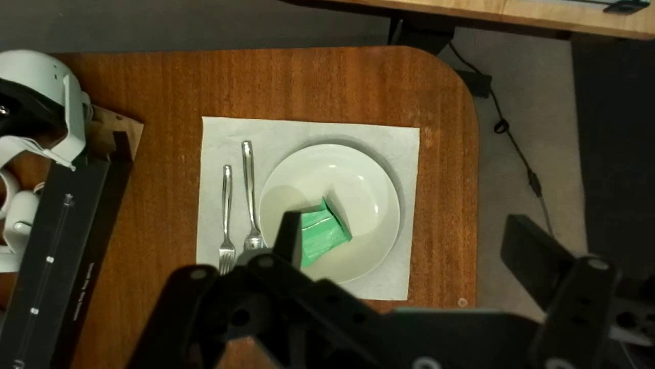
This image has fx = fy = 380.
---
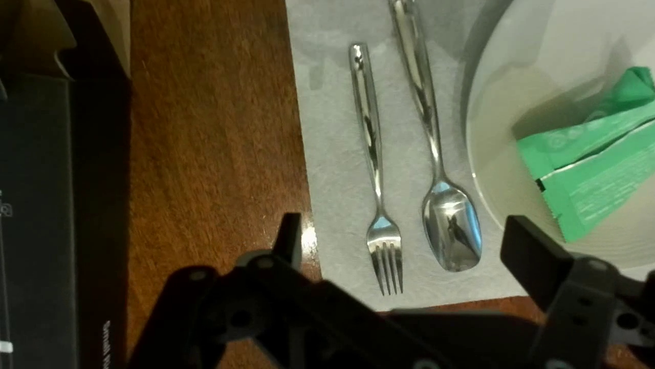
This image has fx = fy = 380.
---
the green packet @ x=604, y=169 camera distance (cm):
24.0
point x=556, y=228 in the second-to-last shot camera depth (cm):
136.0
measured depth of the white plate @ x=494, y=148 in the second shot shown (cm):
25.0
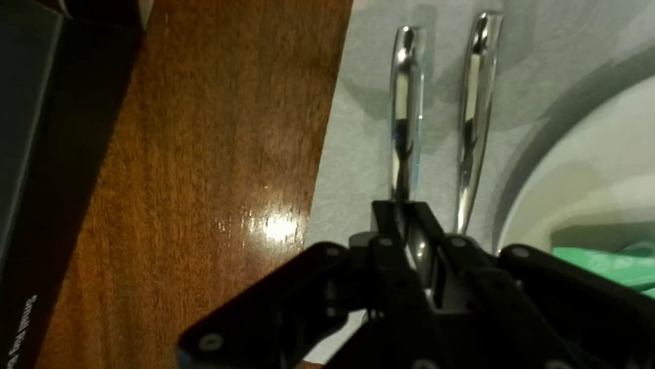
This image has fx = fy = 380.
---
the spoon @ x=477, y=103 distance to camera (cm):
21.1
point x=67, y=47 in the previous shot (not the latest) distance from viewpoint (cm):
20.4
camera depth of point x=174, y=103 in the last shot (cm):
22.5
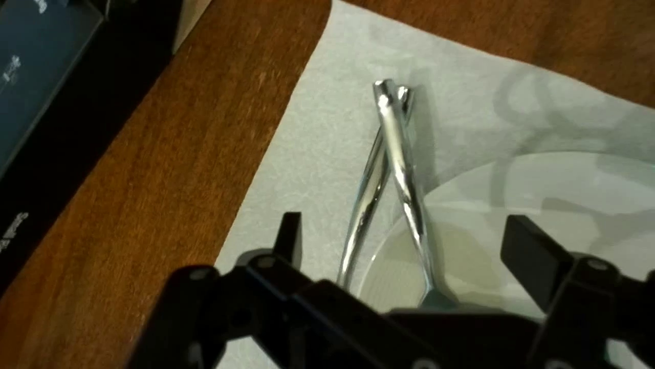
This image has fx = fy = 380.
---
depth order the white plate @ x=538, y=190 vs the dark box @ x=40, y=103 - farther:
dark box
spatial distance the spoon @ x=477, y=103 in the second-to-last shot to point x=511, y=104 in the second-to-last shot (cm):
2.1
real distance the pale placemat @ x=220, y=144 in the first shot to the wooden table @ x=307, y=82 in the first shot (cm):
17.3
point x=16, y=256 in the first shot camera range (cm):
59.9
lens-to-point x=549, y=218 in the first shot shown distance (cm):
135.8
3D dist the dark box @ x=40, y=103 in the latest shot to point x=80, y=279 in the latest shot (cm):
15.4
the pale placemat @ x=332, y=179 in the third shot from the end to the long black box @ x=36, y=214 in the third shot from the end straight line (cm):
18.2
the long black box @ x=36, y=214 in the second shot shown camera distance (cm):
21.4
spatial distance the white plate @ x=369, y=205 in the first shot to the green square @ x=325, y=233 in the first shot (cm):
8.3
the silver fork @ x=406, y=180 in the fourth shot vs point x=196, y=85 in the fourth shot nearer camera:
silver fork @ x=406, y=180 in the fourth shot
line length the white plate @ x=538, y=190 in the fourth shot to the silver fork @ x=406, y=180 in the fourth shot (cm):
7.1
